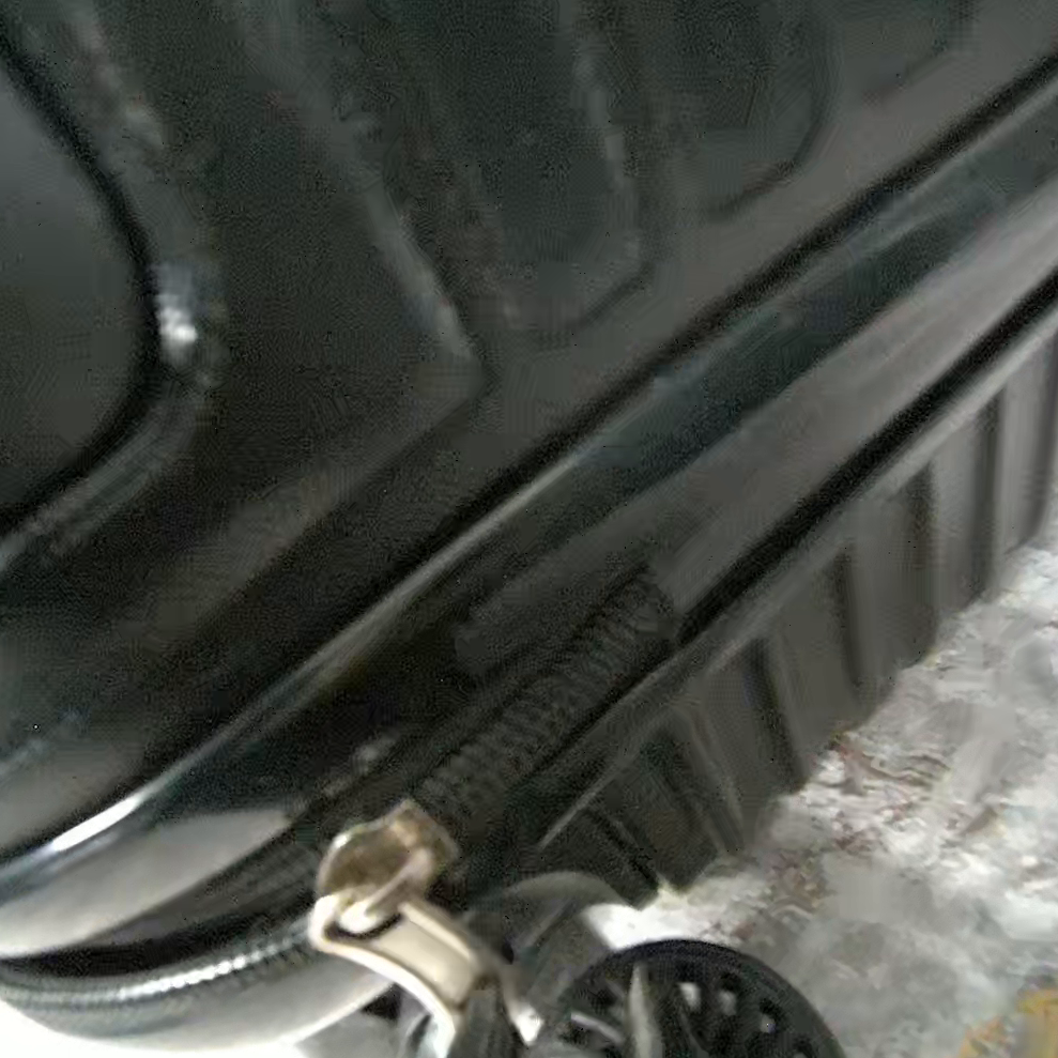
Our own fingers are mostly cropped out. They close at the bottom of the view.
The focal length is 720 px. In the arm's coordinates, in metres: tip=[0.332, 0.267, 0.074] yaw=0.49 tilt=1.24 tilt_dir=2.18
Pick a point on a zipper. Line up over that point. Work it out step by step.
Zipper: pixel (555, 702)
Going straight down, the gripper lands at: (587, 1032)
Error right in the picture ≈ 0.007 m (measured in the arm's xy plane; from this camera angle, the point appears left of the landing spot)
Error up in the picture ≈ 0.027 m
Picture right, in the arm's axes = (cos(yaw), sin(yaw)) = (cos(0.49), sin(0.49)) = (0.882, 0.471)
Picture up, in the arm's axes = (-sin(yaw), cos(yaw)) = (-0.471, 0.882)
Move = error right * picture right + error up * picture up = 0.007 * (0.882, 0.471) + 0.027 * (-0.471, 0.882) = (-0.007, 0.027) m
Target = tip + move = (0.332, 0.267) + (-0.007, 0.027) = (0.325, 0.294) m
Length of the move = sqrt((-0.007)^2 + 0.027^2) = 0.028 m
Lined up before the move (within 0.02 m)? 0.028 >= 0.02, so no
